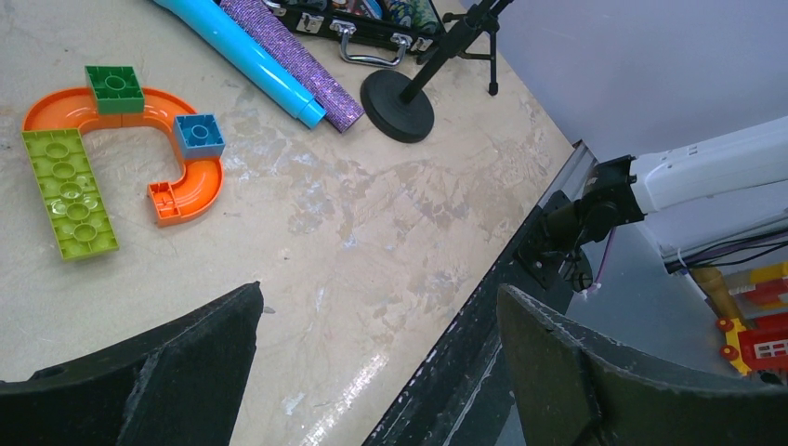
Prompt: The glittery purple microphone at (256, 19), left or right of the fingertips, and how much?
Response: 14.3 centimeters left

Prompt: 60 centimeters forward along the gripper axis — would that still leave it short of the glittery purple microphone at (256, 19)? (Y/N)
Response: N

